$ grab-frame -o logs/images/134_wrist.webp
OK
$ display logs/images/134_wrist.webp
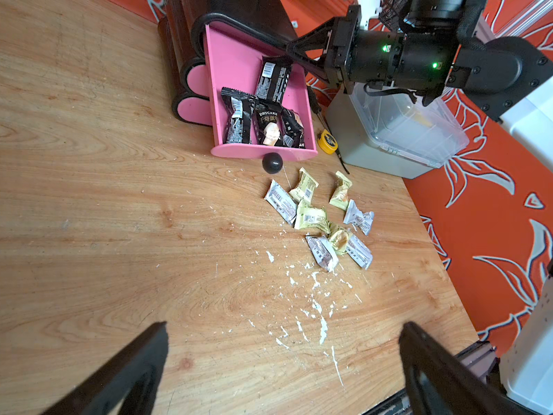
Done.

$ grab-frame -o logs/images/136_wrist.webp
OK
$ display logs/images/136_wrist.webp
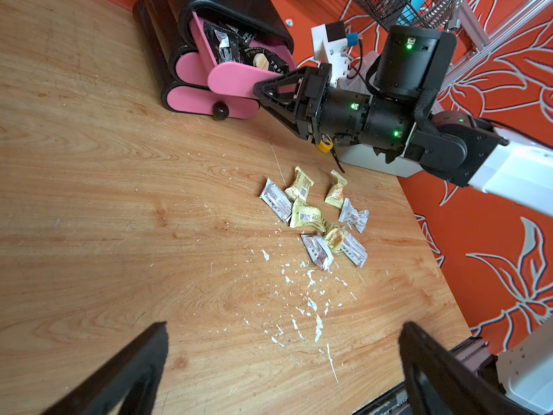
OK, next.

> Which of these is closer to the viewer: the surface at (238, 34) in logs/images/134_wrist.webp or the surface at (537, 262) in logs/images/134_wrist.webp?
the surface at (238, 34) in logs/images/134_wrist.webp
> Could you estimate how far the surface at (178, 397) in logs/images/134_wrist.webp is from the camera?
24.5 cm
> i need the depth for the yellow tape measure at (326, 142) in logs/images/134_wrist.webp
61.0 cm
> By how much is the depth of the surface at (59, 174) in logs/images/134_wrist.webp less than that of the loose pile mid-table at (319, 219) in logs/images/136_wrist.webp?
18.2 cm
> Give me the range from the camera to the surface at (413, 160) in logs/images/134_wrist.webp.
69.3 cm
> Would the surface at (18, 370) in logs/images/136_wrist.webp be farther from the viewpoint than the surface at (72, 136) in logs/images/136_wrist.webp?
no
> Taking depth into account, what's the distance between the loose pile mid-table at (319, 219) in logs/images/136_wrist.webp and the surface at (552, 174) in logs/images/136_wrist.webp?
30.4 cm
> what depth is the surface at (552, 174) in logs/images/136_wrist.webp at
21.9 cm
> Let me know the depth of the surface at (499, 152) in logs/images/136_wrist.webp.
22.8 cm
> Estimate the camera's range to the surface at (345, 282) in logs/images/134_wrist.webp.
44.8 cm
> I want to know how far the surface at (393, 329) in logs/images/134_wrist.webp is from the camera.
46.0 cm
